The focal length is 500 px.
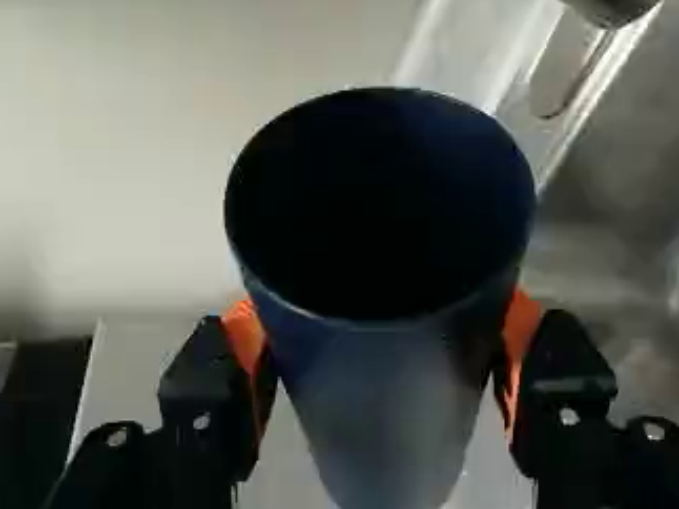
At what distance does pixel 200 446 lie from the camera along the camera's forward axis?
4.90 inches

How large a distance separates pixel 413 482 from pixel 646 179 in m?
0.361

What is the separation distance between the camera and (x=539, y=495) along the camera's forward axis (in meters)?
0.109

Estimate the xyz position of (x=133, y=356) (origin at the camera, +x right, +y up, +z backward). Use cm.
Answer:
(-20.3, -9.9, -53.1)

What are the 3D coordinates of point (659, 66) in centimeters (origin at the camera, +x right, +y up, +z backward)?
(22.7, 13.4, -32.8)

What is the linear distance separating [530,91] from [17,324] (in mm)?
623

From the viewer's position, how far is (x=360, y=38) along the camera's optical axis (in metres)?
0.445

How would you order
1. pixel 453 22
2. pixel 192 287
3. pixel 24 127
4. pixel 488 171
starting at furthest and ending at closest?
pixel 192 287 → pixel 24 127 → pixel 453 22 → pixel 488 171

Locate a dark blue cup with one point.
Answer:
(392,415)

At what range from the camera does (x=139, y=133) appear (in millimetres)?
479

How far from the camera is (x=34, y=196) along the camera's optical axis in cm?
51.1

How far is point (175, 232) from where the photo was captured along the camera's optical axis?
0.571 m

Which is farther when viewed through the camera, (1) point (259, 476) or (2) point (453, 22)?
(1) point (259, 476)

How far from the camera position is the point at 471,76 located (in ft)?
1.492

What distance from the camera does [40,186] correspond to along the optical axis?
504 millimetres

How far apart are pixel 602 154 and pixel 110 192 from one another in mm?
461

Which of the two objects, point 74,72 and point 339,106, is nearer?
point 339,106

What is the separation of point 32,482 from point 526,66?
54.3cm
